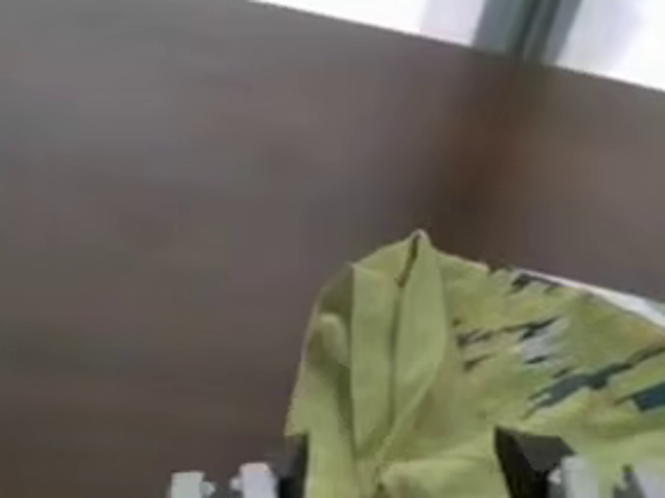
What's the z-distance of the cloth at (402, 387) from the camera? 30.5cm.
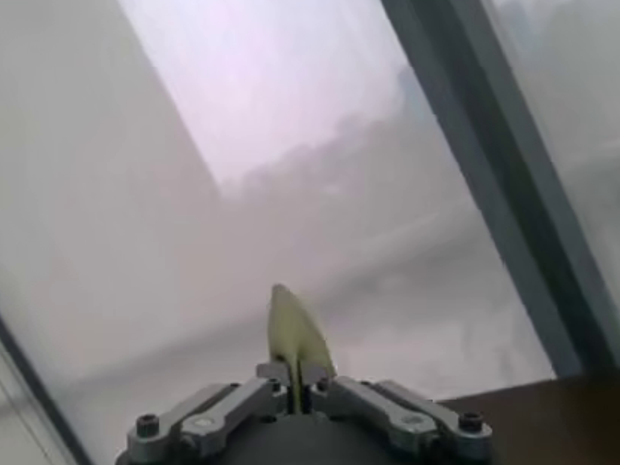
What's the z-distance of the spot at pixel (147, 164) from the camera? 50.5cm.
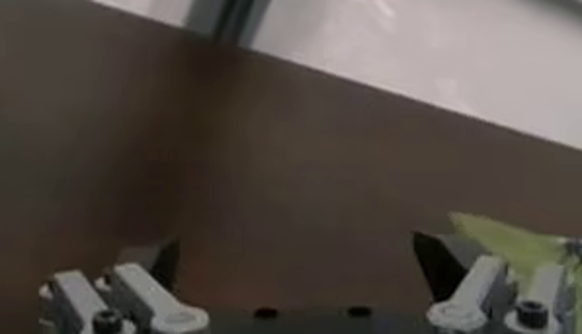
What's the z-distance of the spot at pixel (498, 10) from the camera? 89.6cm.
